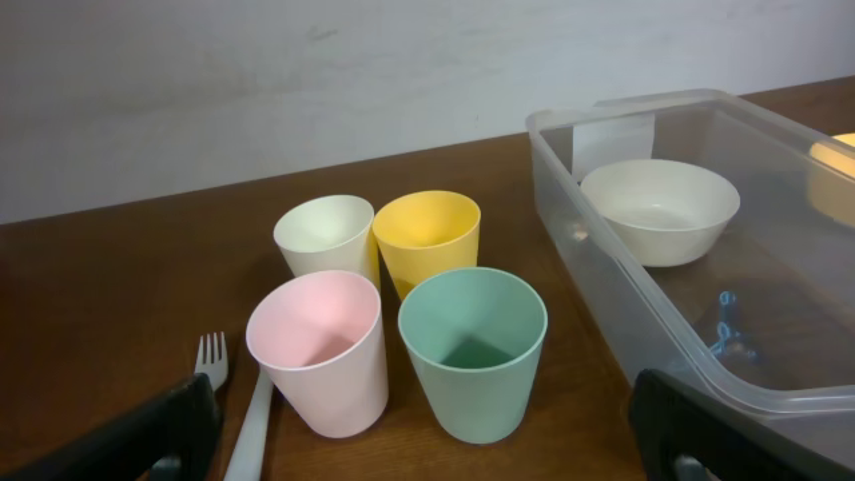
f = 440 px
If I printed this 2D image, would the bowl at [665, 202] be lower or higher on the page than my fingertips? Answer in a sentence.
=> The bowl at [665, 202] is higher in the 2D image.
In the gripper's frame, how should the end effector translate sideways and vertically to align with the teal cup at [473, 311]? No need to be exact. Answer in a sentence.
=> You'd move 1 inch right and 3 inches down.
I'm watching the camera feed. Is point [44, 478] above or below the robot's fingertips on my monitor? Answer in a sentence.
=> In the image, point [44, 478] is below the robot's fingertips.
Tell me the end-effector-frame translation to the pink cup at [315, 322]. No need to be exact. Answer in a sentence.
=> Move 3 inches left, 4 inches down and 6 inches forward.
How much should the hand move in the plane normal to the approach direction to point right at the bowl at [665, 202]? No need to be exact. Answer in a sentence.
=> The alignment correction needed for the bowl at [665, 202] in the tool frame is 9 inches right and 3 inches down.
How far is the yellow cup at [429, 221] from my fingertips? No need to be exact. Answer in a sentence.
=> The gap is 10 inches.
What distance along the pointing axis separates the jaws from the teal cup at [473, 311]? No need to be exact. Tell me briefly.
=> About 6 inches, forward only.
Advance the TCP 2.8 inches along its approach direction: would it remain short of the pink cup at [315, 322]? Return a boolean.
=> True
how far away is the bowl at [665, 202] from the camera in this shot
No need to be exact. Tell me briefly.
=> Close to 16 inches.
